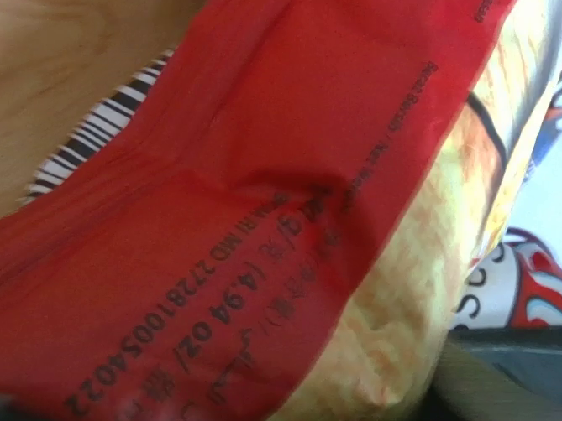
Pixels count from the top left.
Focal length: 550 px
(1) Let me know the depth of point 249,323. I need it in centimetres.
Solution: 7.2
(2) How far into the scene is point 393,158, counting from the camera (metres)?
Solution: 0.081
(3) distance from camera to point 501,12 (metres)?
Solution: 0.090
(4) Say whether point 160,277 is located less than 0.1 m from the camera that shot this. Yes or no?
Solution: yes
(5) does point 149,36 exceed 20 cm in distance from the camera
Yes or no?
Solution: no
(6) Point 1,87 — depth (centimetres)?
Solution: 9.4
